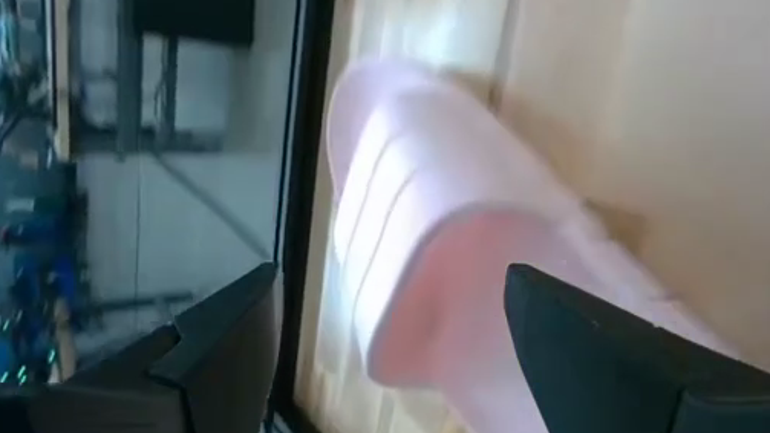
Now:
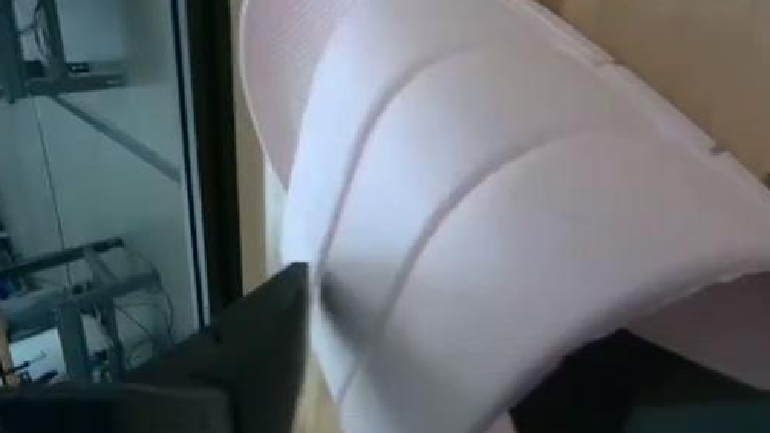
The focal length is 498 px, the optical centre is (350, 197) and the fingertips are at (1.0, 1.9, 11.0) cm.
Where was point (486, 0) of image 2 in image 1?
[454, 100]
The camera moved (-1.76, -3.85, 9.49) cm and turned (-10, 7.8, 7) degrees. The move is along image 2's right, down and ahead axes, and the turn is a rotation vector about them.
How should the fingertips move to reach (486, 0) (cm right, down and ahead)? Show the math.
Same point in image 1: (454, 100)
Lens distortion: small
Corrected for the turn = (454, 100) rotated by (10, -7.8, -7) degrees = (370, 0)
Parallax in x = 370 - 486 = -116 px
Pixels from centre = 370 - 350 = 20 px
Depth = (focal length * move right - pixels from centre * move ahead) / parallax = (498 * (-1.76) - 20 * 9.49) / (-116) = (-876.48 - 189.8) / (-116) = -1066.28 / (-116) = 9.2 cm
Right of the camera = (x - centre x) * depth / focal length = (486 - 350) * 9.2 / 498 = 2.5 cm
Down from the camera = (y - centre y) * depth / focal length = (0 - 197) * 9.2 / 498 = -3.6 cm
From the fingertips = (right, down, depth) - fingertips = (2.5, -3.6, 9.2) - (1.0, 1.9, 11.0) = (1.5, -5.5, -1.8) cm
Between the fingers? no
